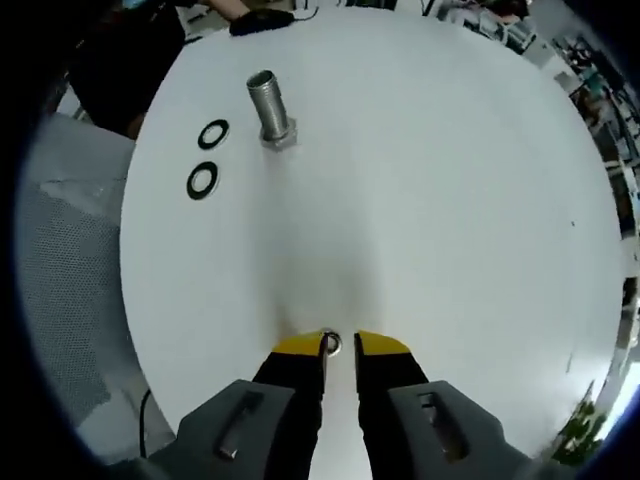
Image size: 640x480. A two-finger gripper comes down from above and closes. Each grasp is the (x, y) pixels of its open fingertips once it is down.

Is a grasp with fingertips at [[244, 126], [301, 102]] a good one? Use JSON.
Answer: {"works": true}

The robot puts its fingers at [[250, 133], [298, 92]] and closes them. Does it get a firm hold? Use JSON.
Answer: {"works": true}

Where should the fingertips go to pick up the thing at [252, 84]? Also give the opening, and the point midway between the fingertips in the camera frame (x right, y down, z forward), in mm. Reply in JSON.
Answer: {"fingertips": [[245, 123], [299, 102]], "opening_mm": 42, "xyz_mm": [-42, -92, 127]}

